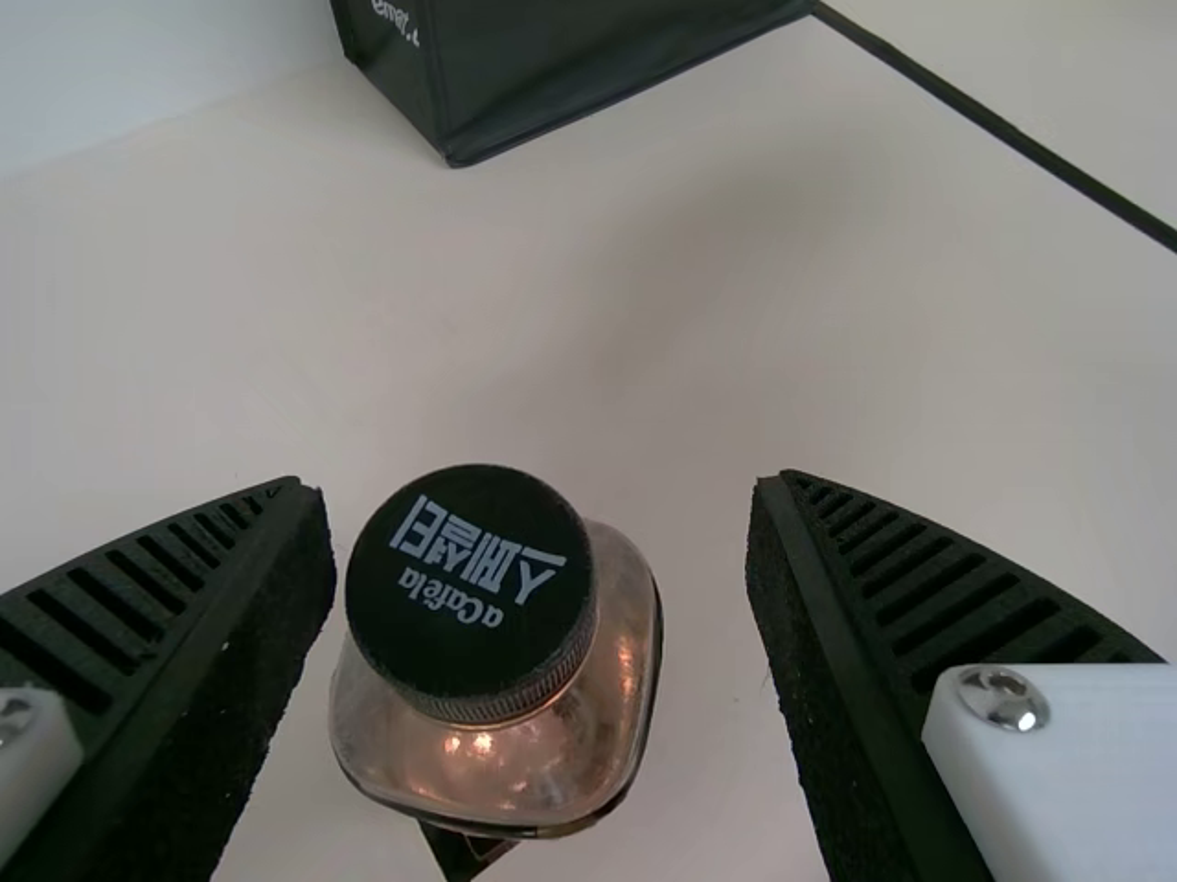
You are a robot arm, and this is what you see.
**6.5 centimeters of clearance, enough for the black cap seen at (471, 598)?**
Yep

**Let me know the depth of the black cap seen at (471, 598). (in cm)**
10.6

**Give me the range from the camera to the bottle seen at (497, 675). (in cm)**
10.1

